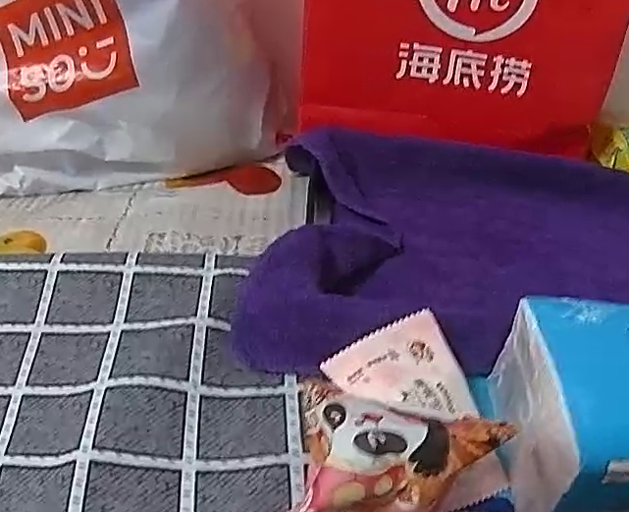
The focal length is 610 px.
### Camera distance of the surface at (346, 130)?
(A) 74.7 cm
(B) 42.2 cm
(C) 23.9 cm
B

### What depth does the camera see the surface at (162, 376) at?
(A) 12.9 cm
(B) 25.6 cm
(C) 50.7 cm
B

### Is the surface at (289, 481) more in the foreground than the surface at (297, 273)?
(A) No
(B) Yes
B

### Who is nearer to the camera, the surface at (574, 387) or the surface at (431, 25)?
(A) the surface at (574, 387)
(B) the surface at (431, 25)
A

